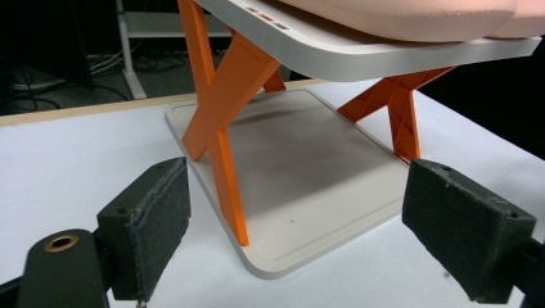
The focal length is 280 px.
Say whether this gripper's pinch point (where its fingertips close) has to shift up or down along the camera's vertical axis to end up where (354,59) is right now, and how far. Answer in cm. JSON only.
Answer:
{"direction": "up", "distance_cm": 4.5}

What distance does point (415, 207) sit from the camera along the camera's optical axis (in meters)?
0.089

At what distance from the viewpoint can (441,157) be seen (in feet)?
1.286

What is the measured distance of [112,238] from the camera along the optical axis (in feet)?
0.210

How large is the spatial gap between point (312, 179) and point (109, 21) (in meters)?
2.014

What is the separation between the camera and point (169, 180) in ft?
0.269

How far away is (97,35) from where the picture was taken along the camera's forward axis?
178.8 cm

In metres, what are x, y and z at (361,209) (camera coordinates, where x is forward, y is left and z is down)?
(0.275, -0.088, 0.055)

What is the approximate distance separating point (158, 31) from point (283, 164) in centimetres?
182.4

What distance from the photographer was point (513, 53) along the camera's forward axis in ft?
0.643

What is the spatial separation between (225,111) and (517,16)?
178 mm

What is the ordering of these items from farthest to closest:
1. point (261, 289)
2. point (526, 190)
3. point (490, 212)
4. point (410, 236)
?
point (526, 190), point (410, 236), point (261, 289), point (490, 212)

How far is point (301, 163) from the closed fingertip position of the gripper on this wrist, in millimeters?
203

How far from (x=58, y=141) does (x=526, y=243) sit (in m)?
0.365

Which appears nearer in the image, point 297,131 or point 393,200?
point 393,200

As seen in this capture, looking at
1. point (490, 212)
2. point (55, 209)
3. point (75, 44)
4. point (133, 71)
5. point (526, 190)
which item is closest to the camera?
point (490, 212)

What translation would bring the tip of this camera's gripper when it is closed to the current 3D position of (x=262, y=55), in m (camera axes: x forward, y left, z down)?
(0.033, 0.015, -0.059)

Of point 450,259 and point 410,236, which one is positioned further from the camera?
point 410,236

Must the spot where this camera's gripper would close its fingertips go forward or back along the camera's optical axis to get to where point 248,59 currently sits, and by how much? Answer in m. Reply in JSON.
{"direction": "forward", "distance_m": 0.043}

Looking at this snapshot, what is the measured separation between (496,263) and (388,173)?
27.3cm

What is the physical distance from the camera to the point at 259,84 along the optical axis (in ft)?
0.521

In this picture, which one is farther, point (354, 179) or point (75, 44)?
point (75, 44)

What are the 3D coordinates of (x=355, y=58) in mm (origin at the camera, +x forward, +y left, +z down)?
(110, -33, -38)

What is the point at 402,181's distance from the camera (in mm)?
318

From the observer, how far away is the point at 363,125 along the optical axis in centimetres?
42.5

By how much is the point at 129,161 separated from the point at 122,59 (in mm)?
1902

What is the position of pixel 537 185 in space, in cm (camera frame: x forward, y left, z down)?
(37.5, -35.9, 4.2)
